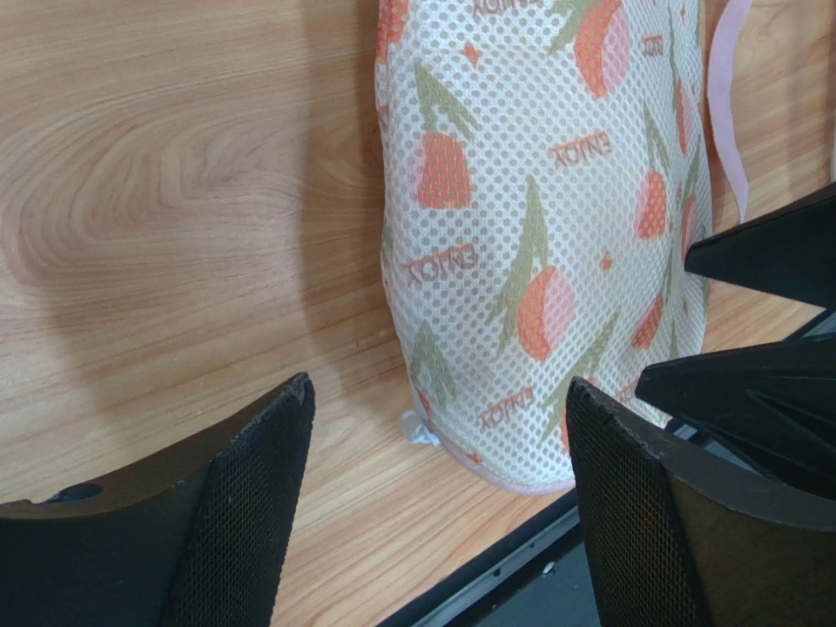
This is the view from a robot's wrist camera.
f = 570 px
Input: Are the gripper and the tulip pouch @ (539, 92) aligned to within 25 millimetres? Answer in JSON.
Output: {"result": false}
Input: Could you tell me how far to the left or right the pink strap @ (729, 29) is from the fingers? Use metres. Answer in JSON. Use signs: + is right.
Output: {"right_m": 0.144}
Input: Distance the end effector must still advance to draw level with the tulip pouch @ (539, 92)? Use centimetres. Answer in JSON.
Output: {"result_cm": 7.8}
